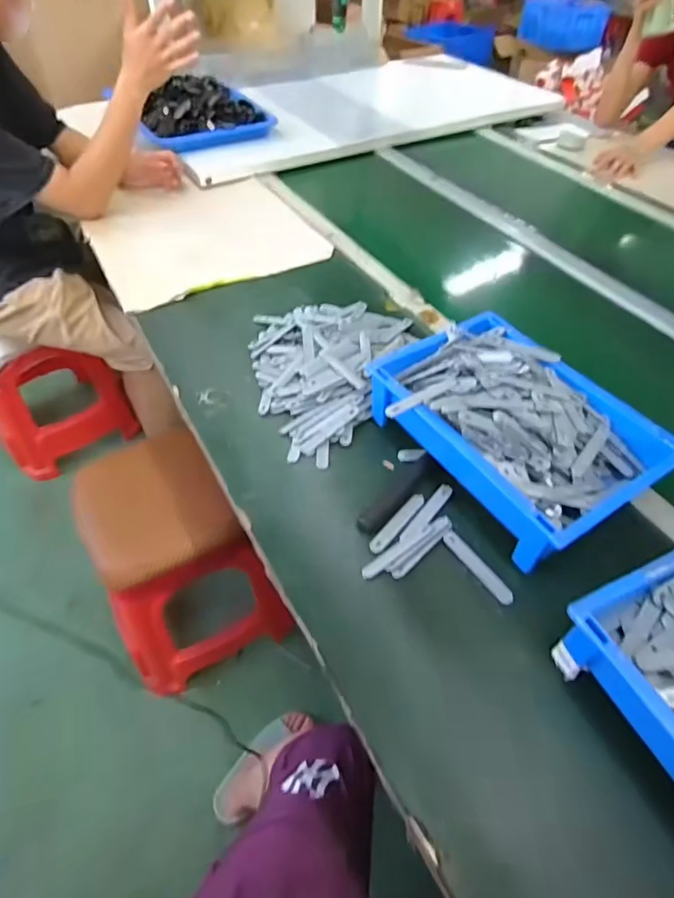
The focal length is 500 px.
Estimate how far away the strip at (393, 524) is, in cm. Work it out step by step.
Edges: (423, 495), (371, 552)
Real size ≈ 8.8 cm
Apparent size = √((423 - 371)² + (552 - 495)²) = 77 px
Distance = focal length × real size / apparent size = 500 × 8.8 / 77 = 57.1 cm
